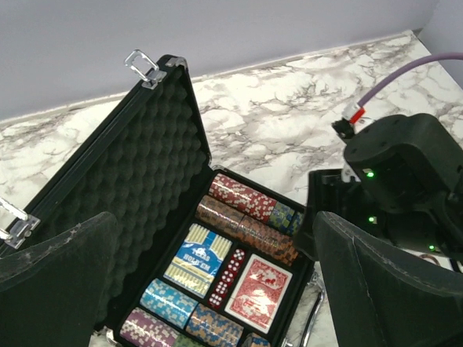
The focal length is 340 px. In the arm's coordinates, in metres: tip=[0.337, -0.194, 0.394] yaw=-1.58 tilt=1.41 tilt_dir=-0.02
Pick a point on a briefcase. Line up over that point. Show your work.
Briefcase: at (210, 272)
Spot straight below the gripper: (208, 325)
Gap right in the picture ≈ 0.000 m
Gap up in the picture ≈ 0.072 m
Picture right, in the arm's axes = (cos(yaw), sin(yaw)) = (cos(-1.58), sin(-1.58)) = (-0.009, -1.000)
Picture up, in the arm's axes = (-sin(yaw), cos(yaw)) = (1.000, -0.009)
Move = gap right · picture right + gap up · picture up = 0.000 · (-0.009, -1.000) + 0.072 · (1.000, -0.009) = (0.072, -0.001) m
New position = tip + move = (0.337, -0.194) + (0.072, -0.001) = (0.409, -0.195) m
Distance to move = √(0.072² + (-0.001)²) = 0.072 m
Lined up before the move (within 0.02 m)? 0.072 ≥ 0.02, so no
